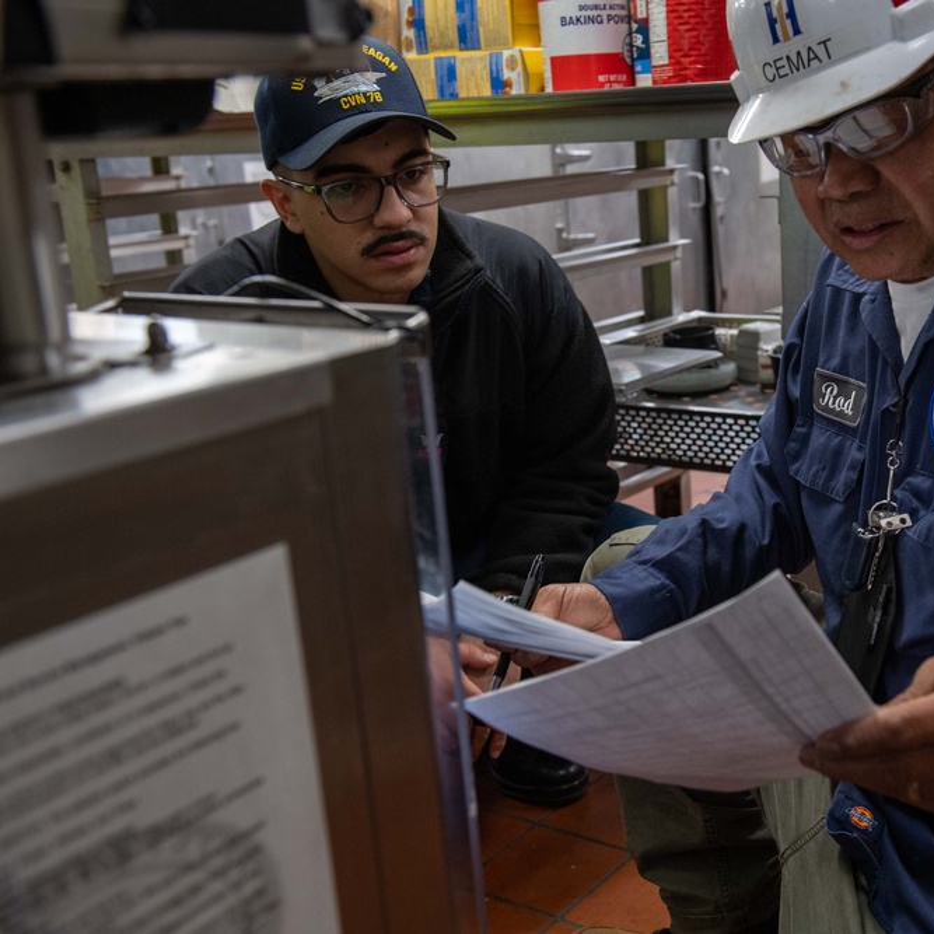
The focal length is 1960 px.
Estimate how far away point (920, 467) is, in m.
1.628
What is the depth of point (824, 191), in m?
1.643
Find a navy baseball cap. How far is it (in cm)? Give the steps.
Pixel: (335, 105)
Edges: (258, 130), (416, 81)
Size in pixels = sqrt((416 - 258)^2 + (130 - 81)^2) = 165 px
True size ≈ 17.6 cm
Distance from the camera = focal length * true size / size in pixels = 1960 * 17.6 / 165 = 209.1 cm
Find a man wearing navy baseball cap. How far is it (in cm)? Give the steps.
Pixel: (479, 336)
Edges: (322, 79), (586, 784)
Size in pixels = sqrt((586 - 322)^2 + (784 - 79)^2) = 753 px
True size ≈ 87.4 cm
Distance from the camera = focal length * true size / size in pixels = 1960 * 87.4 / 753 = 227.5 cm
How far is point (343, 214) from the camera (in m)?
2.129
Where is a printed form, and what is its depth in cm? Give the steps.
Pixel: (684, 693)
Edges: (469, 702), (860, 689)
Size in pixels = sqrt((860 - 469)^2 + (702 - 689)^2) = 391 px
True size ≈ 25.2 cm
Distance from the camera = focal length * true size / size in pixels = 1960 * 25.2 / 391 = 126.3 cm
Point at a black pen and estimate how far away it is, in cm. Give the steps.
Pixel: (523, 604)
Edges: (493, 689), (542, 555)
Size in pixels = sqrt((542 - 493)^2 + (689 - 555)^2) = 143 px
True size ≈ 11.8 cm
Distance from the camera = focal length * true size / size in pixels = 1960 * 11.8 / 143 = 161.7 cm
